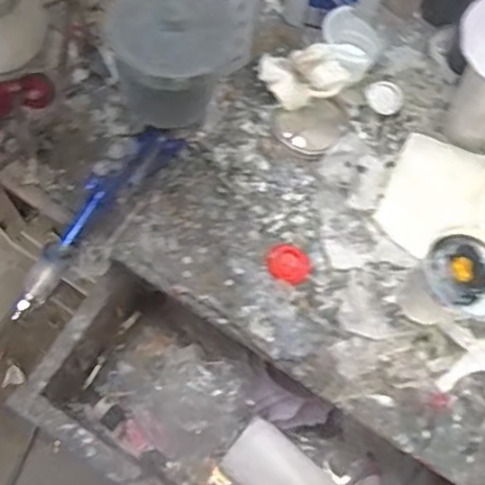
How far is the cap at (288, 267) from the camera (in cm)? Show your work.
Edge pixels: (265, 264), (310, 265)
Physical span ≈ 4.9 cm
Span in pixels = sqrt((310 - 265)^2 + (265 - 264)^2) = 45 px
Focal length ≈ 610 px
Depth = focal length * physical span / span in pixels = 610 * 4.9 / 45 = 66.4 cm
